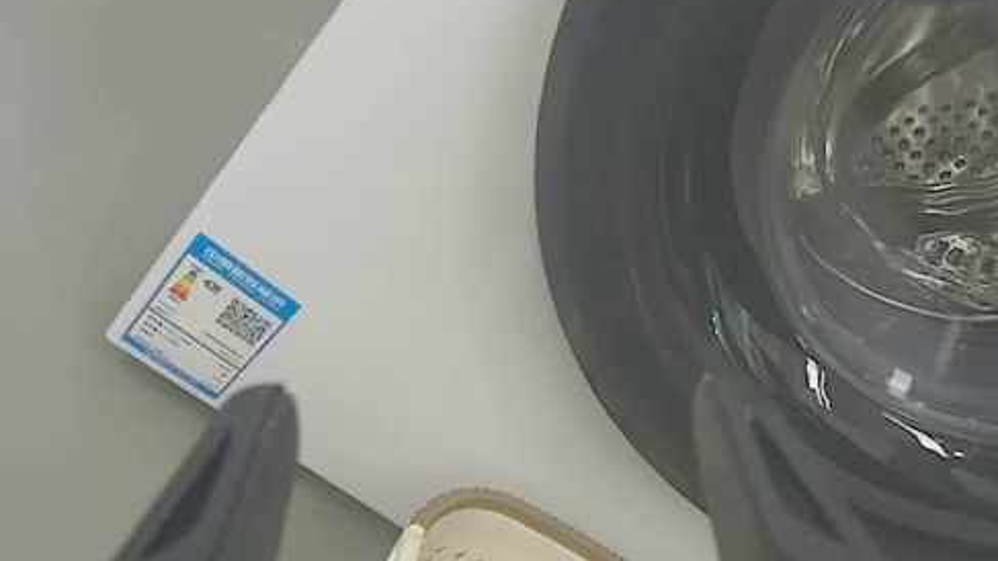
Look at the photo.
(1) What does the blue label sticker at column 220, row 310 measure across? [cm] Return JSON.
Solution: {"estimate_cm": 6.4}
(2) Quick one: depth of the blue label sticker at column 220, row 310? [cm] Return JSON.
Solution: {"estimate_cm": 56.0}
